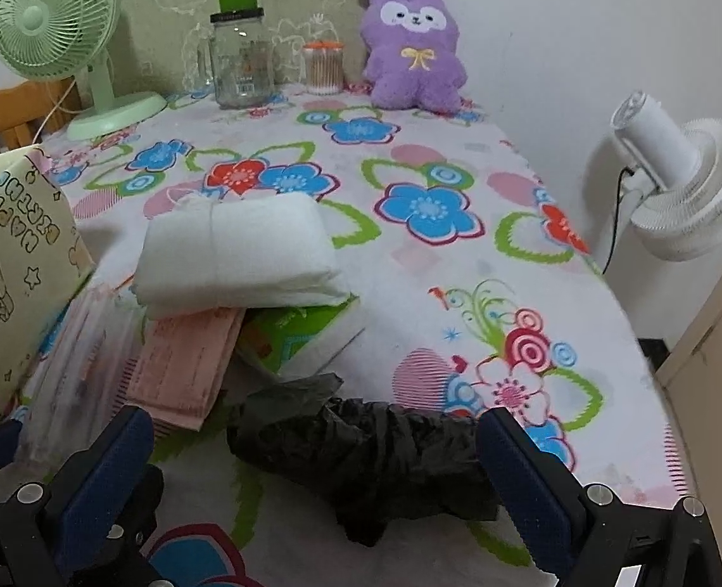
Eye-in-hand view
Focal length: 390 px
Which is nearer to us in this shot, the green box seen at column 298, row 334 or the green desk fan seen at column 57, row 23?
The green box sits closer.
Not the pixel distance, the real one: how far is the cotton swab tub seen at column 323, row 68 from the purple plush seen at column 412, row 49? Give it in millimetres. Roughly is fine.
Approximately 135 millimetres.
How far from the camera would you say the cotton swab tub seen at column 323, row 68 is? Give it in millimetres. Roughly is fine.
The cotton swab tub seen at column 323, row 68 sits about 493 millimetres away.
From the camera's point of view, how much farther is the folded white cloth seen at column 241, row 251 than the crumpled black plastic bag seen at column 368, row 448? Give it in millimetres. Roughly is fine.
Around 41 millimetres, I think.
